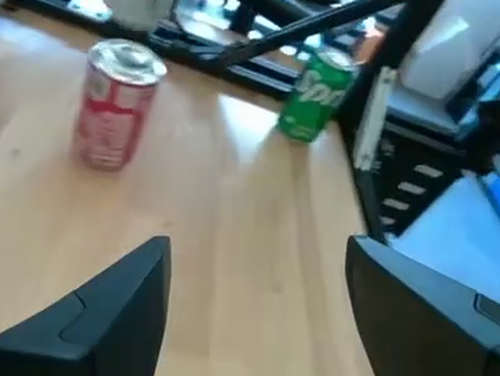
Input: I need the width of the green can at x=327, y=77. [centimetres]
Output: 6.0 centimetres.
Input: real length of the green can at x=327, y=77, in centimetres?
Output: 12.7 centimetres.
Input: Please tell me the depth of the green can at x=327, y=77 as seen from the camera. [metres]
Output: 0.562 metres.
